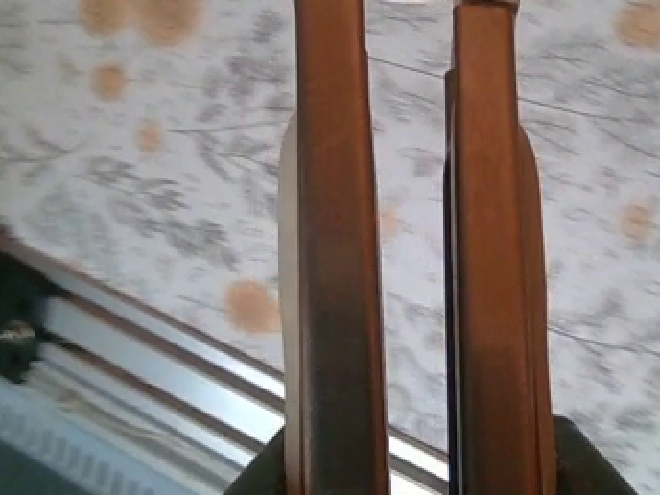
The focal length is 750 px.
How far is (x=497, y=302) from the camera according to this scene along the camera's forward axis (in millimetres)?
78

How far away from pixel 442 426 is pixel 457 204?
29.9cm

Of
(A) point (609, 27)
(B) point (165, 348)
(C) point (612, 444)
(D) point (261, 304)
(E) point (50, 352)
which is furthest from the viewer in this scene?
(E) point (50, 352)

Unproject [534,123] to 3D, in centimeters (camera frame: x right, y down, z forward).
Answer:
(8.8, -5.3, 31.2)

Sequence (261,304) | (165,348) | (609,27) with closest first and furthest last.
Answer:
(609,27)
(261,304)
(165,348)

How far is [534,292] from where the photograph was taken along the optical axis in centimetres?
7.8

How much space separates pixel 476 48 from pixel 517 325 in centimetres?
3.1

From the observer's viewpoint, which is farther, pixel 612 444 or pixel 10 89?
pixel 10 89

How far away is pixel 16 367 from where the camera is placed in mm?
465

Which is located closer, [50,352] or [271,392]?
[271,392]

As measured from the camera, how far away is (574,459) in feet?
0.252

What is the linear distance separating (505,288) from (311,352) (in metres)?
0.021

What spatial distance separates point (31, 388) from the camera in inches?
18.66

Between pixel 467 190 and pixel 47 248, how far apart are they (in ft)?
1.359

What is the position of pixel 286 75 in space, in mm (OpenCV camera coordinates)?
(-20, -83, 361)

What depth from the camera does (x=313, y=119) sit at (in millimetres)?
76

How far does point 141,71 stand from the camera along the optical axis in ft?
1.308

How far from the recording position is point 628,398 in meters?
0.319

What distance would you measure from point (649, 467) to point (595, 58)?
0.180 meters

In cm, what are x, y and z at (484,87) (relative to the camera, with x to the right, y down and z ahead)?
(1.7, -1.8, 8.1)

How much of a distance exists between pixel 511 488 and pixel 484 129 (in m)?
0.038

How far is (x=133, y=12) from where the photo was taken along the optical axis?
0.393m

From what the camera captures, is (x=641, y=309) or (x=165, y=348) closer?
(x=641, y=309)
